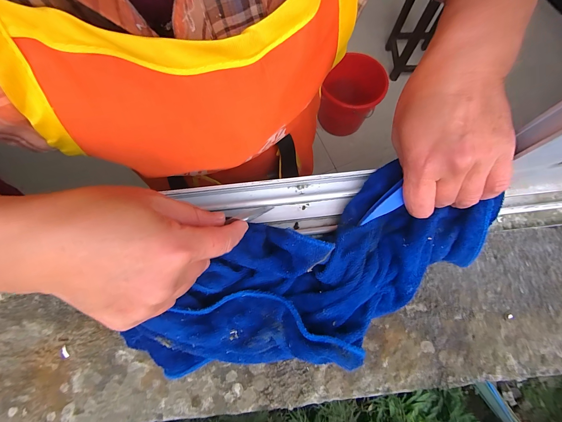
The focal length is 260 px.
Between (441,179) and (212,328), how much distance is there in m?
0.21

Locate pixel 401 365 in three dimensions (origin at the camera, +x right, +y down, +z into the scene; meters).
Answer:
(0.105, 0.135, 0.223)

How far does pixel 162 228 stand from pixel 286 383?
6.64 inches

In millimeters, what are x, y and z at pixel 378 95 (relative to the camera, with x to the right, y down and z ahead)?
(409, -482, 1073)

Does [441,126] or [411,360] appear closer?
[441,126]

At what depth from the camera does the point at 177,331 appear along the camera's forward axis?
19.8 cm

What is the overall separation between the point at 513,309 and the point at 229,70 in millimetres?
307

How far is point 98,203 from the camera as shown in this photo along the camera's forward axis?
0.14 metres

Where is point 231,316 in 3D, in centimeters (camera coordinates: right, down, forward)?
(-4.1, 8.6, 20.8)

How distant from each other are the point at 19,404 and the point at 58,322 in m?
0.07

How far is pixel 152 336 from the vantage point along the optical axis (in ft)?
0.67

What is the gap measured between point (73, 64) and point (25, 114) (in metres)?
0.06

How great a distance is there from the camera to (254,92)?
168mm

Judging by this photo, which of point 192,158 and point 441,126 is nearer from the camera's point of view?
point 441,126

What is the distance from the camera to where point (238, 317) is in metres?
0.21

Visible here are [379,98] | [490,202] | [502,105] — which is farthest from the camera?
[379,98]

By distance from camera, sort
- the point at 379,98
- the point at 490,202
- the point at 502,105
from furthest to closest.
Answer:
the point at 379,98 → the point at 490,202 → the point at 502,105

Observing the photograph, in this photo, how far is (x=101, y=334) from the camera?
0.23 metres

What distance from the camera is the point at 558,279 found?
9.51 inches

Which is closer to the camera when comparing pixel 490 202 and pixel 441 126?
pixel 441 126

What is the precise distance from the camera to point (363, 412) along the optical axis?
6.422 ft

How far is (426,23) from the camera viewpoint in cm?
116.9

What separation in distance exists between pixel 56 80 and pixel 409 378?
330 mm
